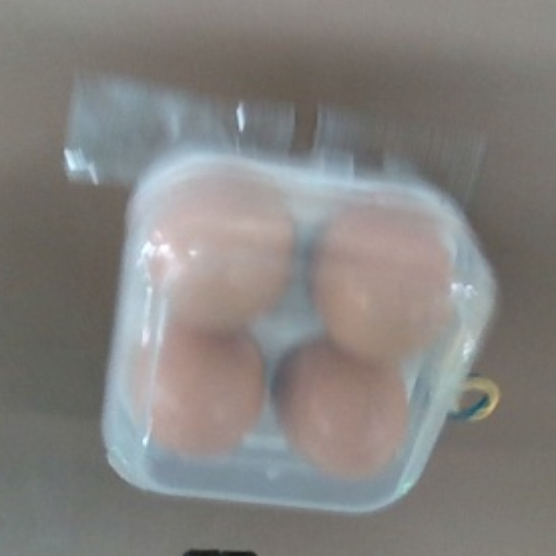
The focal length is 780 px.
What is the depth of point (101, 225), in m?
0.25
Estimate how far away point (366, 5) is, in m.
0.22
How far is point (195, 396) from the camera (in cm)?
22.8
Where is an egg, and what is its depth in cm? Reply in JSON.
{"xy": [338, 404], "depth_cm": 23.5}
